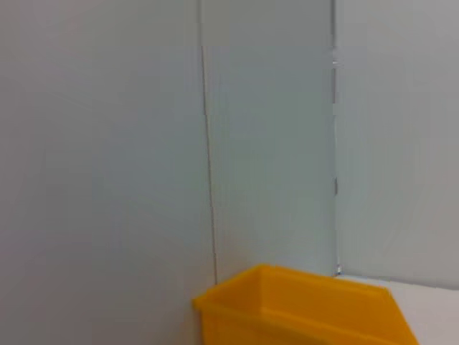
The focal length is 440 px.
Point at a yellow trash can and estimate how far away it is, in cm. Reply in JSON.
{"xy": [301, 305], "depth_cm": 57.0}
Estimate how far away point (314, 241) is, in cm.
79.5
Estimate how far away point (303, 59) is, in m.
0.74
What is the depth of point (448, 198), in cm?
75.9
